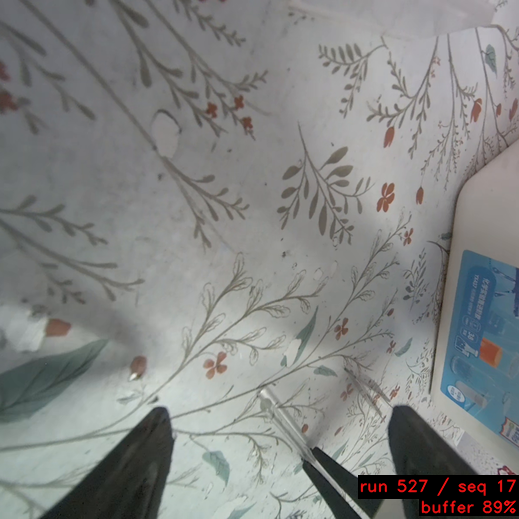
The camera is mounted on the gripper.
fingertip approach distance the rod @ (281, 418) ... 53 mm
